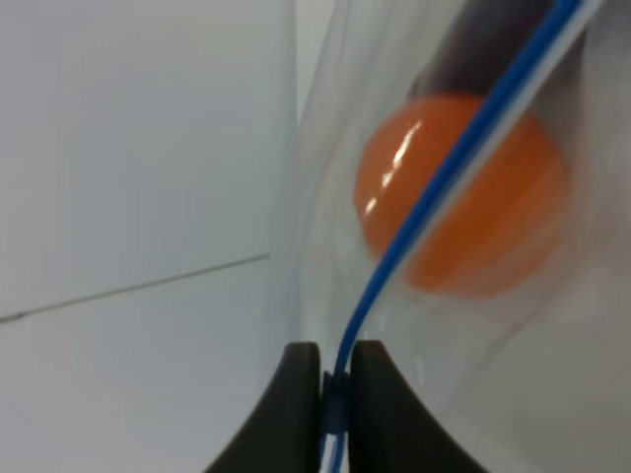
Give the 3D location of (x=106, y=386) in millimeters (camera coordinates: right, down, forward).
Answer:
(-138, 94, 388)

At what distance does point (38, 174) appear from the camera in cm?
33.6

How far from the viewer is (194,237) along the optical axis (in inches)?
15.26

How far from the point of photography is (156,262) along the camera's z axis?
1.265 ft

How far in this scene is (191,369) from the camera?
0.403 m

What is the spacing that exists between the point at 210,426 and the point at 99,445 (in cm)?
7.2

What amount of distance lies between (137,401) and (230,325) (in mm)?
76

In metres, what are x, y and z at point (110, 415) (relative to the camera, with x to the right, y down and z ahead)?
(-0.136, 0.114, 0.392)

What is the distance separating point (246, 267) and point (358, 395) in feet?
1.011

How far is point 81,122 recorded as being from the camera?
0.332 metres

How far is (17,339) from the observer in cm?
36.8

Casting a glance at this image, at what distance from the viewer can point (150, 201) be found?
0.366 m

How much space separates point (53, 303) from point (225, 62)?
18.0 centimetres

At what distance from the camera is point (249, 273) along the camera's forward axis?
0.409 m

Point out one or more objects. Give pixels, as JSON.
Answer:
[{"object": "blue zipper strip", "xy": [452, 176]}, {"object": "orange ball", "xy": [492, 226]}]
